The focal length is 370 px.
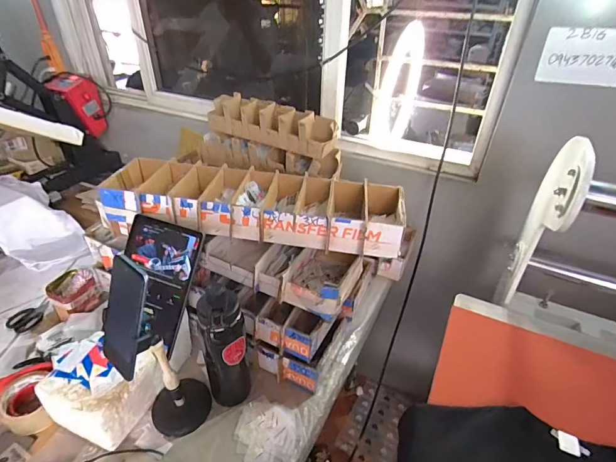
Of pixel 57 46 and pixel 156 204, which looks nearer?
pixel 156 204

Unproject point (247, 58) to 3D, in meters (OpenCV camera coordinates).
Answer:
(-0.386, -1.105, 2.347)

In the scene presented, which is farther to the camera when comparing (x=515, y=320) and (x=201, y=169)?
(x=201, y=169)

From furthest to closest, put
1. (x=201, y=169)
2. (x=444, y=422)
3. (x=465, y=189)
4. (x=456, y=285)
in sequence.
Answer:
(x=456, y=285)
(x=465, y=189)
(x=201, y=169)
(x=444, y=422)

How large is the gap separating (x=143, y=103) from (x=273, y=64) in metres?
1.193

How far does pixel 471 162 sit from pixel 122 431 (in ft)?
3.329

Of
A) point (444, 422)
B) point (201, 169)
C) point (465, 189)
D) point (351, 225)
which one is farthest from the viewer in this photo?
point (465, 189)

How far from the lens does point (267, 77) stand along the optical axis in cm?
242.9

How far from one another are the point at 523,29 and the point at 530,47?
0.139 feet

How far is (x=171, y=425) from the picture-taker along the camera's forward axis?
70.4 centimetres

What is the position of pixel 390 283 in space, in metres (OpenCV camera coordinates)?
(0.240, 0.151, 1.059)

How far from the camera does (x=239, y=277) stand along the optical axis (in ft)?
2.539

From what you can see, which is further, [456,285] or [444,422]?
[456,285]

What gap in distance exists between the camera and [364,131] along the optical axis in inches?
47.60

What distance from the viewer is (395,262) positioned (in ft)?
3.364

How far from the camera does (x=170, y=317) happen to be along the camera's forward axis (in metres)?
0.714

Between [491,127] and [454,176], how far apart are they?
0.168m

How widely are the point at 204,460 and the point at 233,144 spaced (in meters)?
0.722

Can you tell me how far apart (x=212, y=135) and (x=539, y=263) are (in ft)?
2.943

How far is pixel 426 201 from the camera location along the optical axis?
1028 millimetres

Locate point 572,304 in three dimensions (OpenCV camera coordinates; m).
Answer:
(0.685, 0.191, 0.946)

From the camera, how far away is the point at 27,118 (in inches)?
46.16

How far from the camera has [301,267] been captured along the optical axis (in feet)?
2.603
